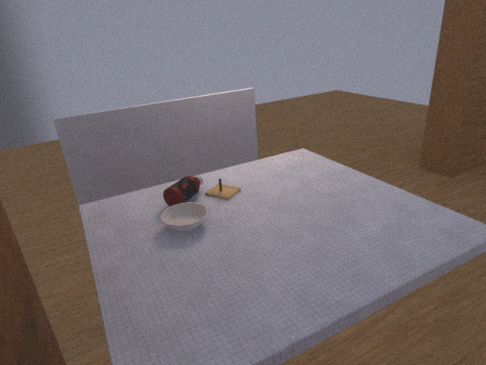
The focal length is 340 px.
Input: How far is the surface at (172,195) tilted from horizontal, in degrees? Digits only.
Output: 89
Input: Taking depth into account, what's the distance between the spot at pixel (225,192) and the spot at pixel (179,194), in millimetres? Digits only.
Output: 130
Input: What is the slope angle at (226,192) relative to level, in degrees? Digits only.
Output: 2
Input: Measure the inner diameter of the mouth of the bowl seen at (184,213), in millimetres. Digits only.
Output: 100
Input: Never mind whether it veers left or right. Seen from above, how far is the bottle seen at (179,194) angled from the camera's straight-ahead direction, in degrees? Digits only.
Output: 29
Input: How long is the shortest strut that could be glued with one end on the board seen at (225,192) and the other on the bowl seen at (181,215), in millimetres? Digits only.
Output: 91
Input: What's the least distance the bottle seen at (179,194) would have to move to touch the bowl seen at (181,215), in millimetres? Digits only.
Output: 25
